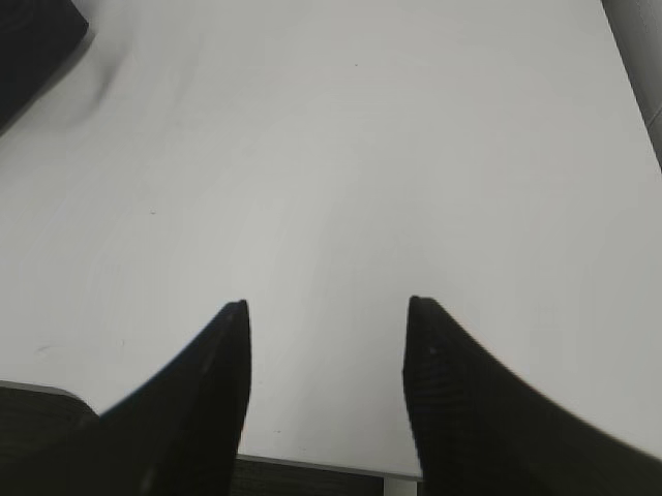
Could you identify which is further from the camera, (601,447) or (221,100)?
(221,100)

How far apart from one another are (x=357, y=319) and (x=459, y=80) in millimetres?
291

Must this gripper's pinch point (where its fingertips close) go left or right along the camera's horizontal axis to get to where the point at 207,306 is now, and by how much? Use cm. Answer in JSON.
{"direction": "left", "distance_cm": 8.9}

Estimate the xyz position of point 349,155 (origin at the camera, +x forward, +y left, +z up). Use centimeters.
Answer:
(45.3, -1.4, 6.6)

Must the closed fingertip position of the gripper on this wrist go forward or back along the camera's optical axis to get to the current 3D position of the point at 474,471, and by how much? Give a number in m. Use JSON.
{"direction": "back", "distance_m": 0.046}

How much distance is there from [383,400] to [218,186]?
0.216 m

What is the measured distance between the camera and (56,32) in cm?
45.4

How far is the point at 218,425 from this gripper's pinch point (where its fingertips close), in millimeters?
38

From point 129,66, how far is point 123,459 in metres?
0.509

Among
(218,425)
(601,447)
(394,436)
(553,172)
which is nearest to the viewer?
(601,447)

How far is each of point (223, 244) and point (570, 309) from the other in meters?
0.265

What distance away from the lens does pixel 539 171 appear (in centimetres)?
45.6

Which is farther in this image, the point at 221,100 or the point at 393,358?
the point at 221,100

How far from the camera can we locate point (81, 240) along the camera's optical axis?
38.7 cm

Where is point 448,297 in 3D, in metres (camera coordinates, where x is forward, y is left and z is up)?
(0.378, -0.086, -0.051)

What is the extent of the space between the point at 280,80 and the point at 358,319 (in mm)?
265

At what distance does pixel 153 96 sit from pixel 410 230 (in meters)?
0.273

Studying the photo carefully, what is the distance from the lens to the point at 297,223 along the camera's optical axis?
0.408m

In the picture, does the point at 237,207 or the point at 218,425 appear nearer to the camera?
the point at 218,425

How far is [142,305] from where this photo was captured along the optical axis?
360 millimetres

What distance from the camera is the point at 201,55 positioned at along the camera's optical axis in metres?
0.519

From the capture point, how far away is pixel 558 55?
21.78 inches

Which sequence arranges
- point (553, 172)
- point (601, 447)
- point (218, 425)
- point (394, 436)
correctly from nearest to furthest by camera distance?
point (601, 447)
point (218, 425)
point (394, 436)
point (553, 172)

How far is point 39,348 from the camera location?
1.111ft

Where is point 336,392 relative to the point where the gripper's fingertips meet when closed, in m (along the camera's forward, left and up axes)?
(0.212, -0.003, -0.081)

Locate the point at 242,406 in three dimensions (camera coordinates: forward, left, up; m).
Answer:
(0.110, 0.020, -0.038)

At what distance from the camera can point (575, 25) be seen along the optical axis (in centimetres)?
58.6
